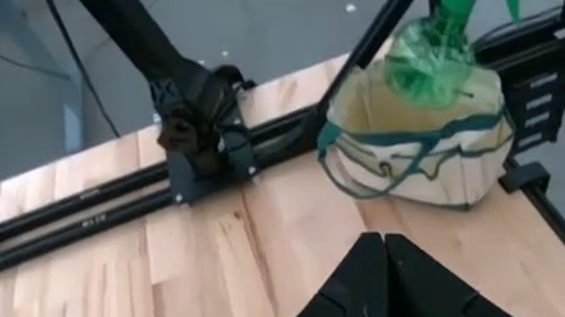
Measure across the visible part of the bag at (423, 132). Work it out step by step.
Real size ≈ 20.7 cm
Endpoints: (326, 124), (512, 141)
Apparent size = √((512 − 326)² + (141 − 124)²) = 187 px
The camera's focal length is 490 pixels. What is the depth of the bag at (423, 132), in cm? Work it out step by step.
Distance = focal length × real size / apparent size = 490 × 20.7 / 187 = 54.2 cm
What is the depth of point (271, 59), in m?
2.35
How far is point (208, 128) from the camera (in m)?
0.61
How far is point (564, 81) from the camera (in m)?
0.77
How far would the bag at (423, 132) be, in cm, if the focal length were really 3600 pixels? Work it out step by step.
Distance = focal length × real size / apparent size = 3600 × 20.7 / 187 = 398.5 cm
